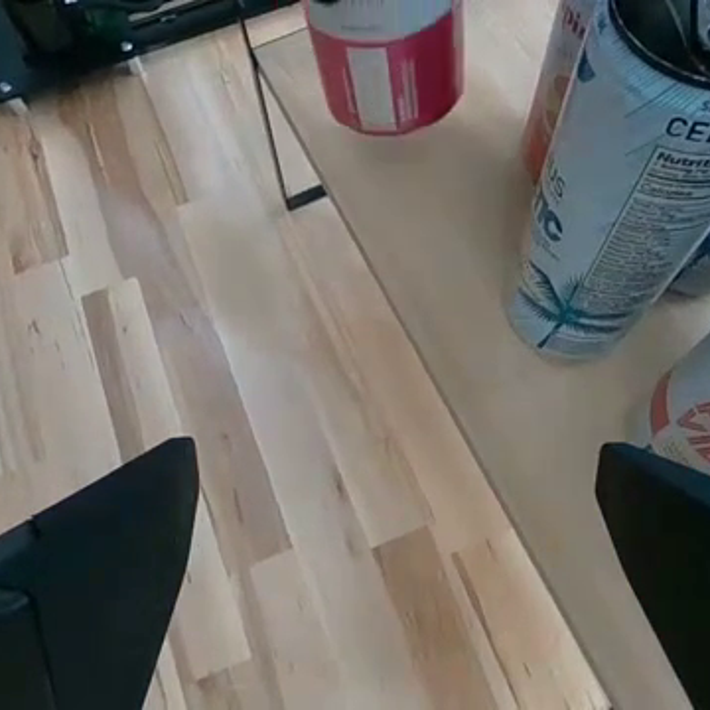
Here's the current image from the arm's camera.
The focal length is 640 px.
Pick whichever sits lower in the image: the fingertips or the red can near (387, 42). the fingertips
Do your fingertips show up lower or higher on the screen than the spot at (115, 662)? higher
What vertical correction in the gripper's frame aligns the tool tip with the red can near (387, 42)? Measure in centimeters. up by 8.3 cm
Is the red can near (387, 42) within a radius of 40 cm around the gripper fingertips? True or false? true
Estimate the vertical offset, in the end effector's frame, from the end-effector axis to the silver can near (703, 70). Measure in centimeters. up by 6.6 cm
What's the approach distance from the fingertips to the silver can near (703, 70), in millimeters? 59 mm
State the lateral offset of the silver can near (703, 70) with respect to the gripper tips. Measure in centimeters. right by 6.7 cm
